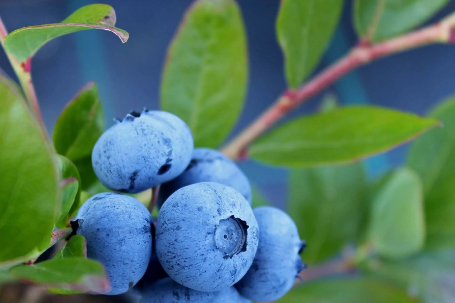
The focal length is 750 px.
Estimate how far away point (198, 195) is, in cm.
9.8
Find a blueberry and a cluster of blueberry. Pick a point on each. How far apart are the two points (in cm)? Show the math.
Blueberry: pixel (206, 236), depth ≈ 9.8 cm
Cluster of blueberry: pixel (184, 233), depth ≈ 9.7 cm
Offset in the image plane ≈ 0.3 cm
Depth offset = 9.8 - 9.7 = 0.1 cm
Total distance = √(offset in the image plane² + depth offset²) = √(0.3² + 0.1²) = 0.3 cm
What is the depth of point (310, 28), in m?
0.147
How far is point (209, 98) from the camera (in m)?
0.149
